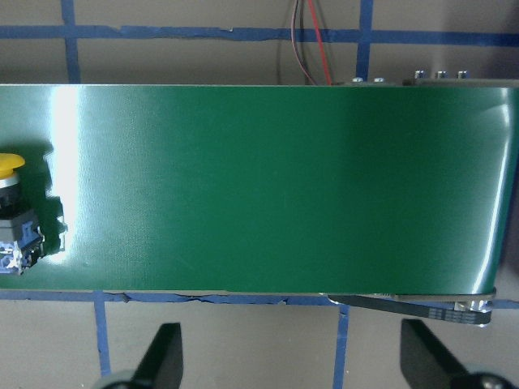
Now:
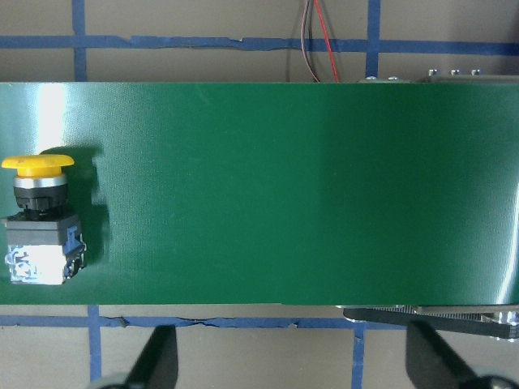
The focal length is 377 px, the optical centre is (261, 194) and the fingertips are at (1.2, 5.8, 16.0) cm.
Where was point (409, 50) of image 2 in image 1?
[402, 41]
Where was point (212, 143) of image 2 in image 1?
[203, 143]
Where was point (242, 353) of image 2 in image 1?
[236, 326]
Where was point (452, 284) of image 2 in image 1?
[429, 275]
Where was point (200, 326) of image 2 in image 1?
[196, 301]
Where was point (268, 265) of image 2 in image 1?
[255, 256]
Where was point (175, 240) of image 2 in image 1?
[164, 233]
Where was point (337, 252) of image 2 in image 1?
[323, 245]
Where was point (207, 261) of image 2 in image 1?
[196, 252]
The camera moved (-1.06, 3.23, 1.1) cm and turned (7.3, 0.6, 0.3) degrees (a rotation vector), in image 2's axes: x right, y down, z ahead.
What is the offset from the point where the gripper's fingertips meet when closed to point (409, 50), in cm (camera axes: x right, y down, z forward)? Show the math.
Same point in image 1: (402, 41)
Lens distortion: small
Without the rotation = (402, 41) rotated by (-7.3, -0.6, -0.3) degrees = (391, 94)
Disparity in y = 94 − 50 = 44 px
Pixels from centre = 94 − 194 = -100 px
Depth = (focal length × move down − pixels from centre × move ahead) / disparity = (377 × 3.23 − (-100) × 1.1) / 44 = (1217.71 − (-110)) / 44 = 1327.71 / 44 = 30.2 cm
Right of the camera = (x − centre x) × depth / focal length = (409 − 261) × 30.2 / 377 = 11.9 cm
Down from the camera = (y − centre y) × depth / focal length = (50 − 194) × 30.2 / 377 = -11.5 cm
Offset = (right, down, depth) − fingertips = (11.9, -11.5, 30.2) − (1.2, 5.8, 16.0) = (10.7, -17.3, 14.2) cm
Between the fingers? no
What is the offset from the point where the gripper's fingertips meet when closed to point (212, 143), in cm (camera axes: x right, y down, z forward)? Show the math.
Same point in image 1: (203, 143)
Lens distortion: small
Without the rotation = (203, 143) rotated by (-7.3, -0.6, -0.3) degrees = (199, 192)
Disparity in y = 192 − 143 = 49 px
Pixels from centre = 192 − 194 = -2 px
Depth = (focal length × move down − pixels from centre × move ahead) / disparity = (377 × 3.23 − (-2) × 1.1) / 49 = (1217.71 − (-2.2)) / 49 = 1219.91 / 49 = 24.9 cm
Right of the camera = (x − centre x) × depth / focal length = (212 − 261) × 24.9 / 377 = -3.2 cm
Down from the camera = (y − centre y) × depth / focal length = (143 − 194) × 24.9 / 377 = -3.4 cm
Offset = (right, down, depth) − fingertips = (-3.2, -3.4, 24.9) − (1.2, 5.8, 16.0) = (-4.4, -9.2, 8.9) cm
Between the fingers? no
